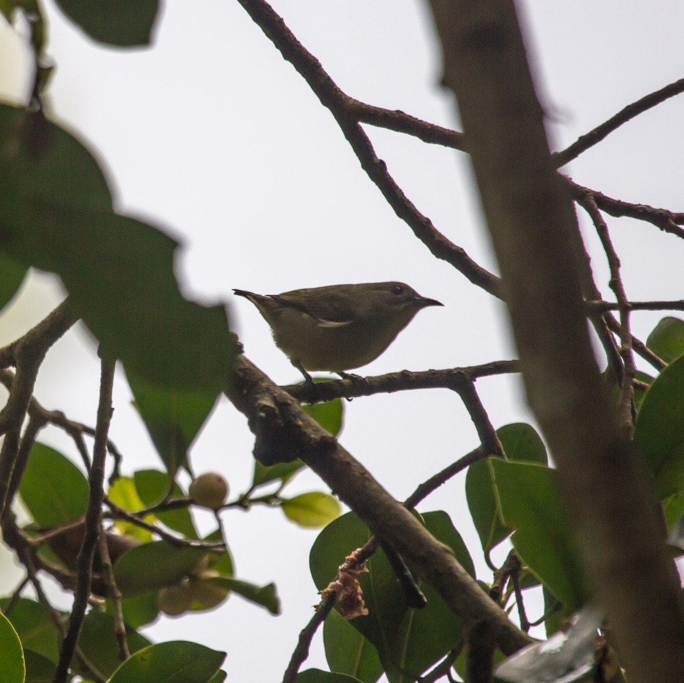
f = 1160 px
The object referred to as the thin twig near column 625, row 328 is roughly 4.0 inches long.
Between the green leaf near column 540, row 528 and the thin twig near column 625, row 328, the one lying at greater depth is the thin twig.
